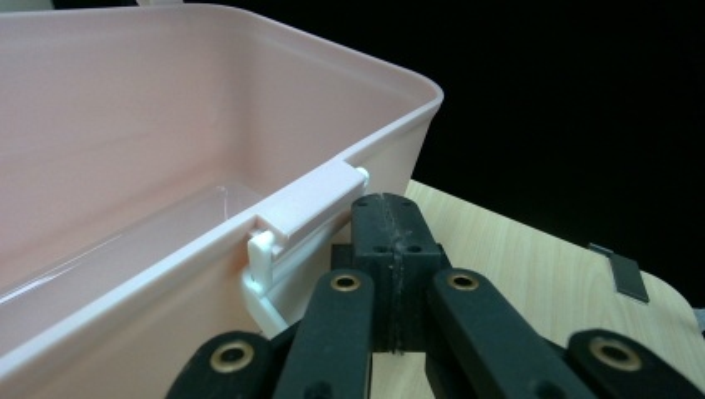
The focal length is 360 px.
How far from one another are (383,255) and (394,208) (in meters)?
0.024

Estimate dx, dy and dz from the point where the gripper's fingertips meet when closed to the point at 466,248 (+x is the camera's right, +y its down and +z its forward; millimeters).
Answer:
(76, 29, 159)

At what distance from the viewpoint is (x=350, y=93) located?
20.9 cm

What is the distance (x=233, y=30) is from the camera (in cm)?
23.6

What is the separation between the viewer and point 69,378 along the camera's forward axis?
0.064 meters

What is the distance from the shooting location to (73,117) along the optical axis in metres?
0.194

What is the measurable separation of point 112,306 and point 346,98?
0.563ft

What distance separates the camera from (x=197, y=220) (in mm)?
253

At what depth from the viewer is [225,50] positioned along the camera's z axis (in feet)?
0.799

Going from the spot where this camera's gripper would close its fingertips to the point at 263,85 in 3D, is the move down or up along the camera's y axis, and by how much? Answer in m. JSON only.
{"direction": "up", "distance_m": 0.085}

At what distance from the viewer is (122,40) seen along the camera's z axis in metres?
0.201

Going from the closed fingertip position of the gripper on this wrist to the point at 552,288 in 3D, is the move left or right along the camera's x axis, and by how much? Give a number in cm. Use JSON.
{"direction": "right", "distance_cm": 13.2}

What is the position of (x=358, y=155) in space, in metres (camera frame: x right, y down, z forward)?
(0.002, -0.015, 0.118)

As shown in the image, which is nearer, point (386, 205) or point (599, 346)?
point (599, 346)

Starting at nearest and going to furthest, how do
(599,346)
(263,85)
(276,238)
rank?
(599,346) < (276,238) < (263,85)

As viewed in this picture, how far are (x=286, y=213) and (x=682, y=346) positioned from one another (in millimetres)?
288

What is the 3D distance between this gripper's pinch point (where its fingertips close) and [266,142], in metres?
0.175

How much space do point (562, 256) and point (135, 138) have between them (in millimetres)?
318

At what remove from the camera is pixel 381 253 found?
0.257 feet

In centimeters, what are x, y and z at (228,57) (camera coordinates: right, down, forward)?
(-8.5, -9.7, 24.6)

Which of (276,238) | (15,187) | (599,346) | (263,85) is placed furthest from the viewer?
(263,85)

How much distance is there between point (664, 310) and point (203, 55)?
367 millimetres

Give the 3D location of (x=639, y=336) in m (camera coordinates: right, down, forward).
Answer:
(0.186, 0.089, 0.233)

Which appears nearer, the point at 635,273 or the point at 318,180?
the point at 318,180

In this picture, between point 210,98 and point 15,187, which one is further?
point 210,98

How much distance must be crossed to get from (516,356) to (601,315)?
0.246 meters

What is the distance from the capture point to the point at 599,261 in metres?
0.285
